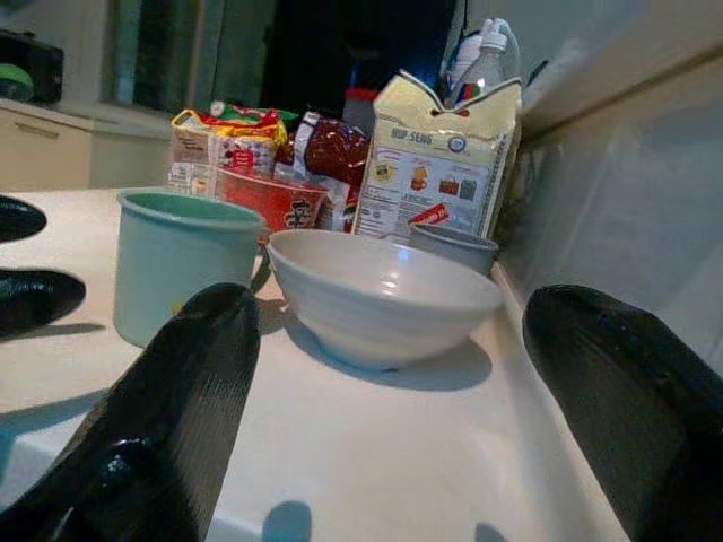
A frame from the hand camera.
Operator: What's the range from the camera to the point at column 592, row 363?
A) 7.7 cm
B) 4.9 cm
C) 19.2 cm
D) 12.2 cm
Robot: A) 7.7 cm
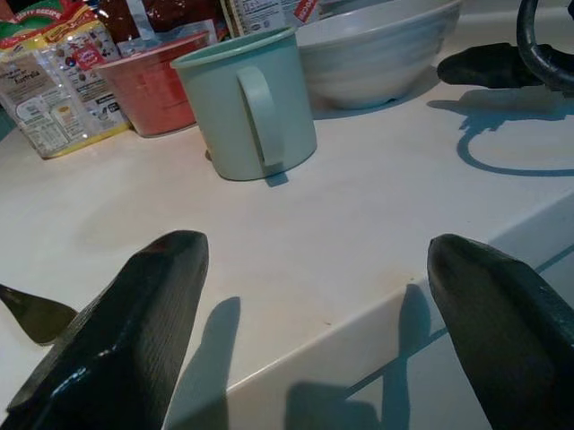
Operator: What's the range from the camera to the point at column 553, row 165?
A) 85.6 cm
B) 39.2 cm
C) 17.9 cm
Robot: C) 17.9 cm
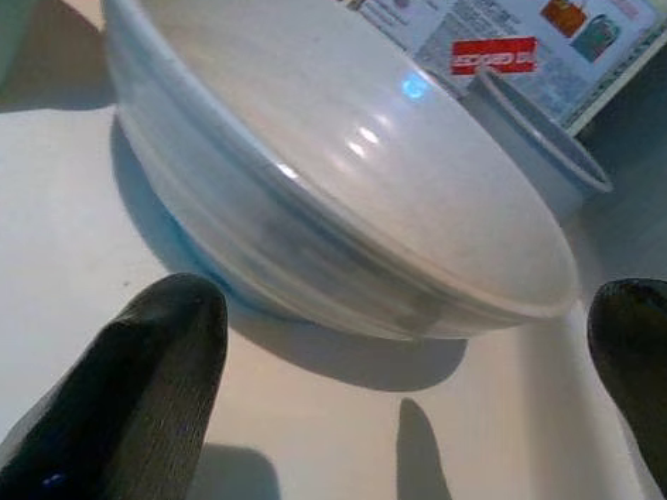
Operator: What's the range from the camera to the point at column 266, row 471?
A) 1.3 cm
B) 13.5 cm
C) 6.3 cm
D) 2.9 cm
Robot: B) 13.5 cm
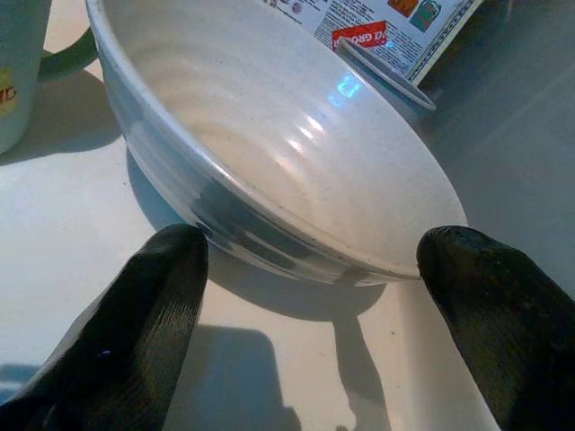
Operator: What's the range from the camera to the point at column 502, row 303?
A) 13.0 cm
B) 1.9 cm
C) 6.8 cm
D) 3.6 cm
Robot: C) 6.8 cm
